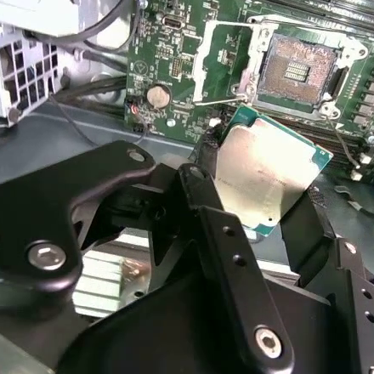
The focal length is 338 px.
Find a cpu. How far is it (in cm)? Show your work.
Pixel: (264, 176)
Endpoints: (217, 149), (300, 197)
Size in pixels = sqrt((300 - 217)**2 + (197 - 149)**2) = 96 px
Physical size ~ 4.3 cm
Depth = focal length * physical size / size in pixels = 338 * 4.3 / 96 = 15.1 cm
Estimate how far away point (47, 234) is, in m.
0.067
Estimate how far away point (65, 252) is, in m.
0.066
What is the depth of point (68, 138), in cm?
29.3
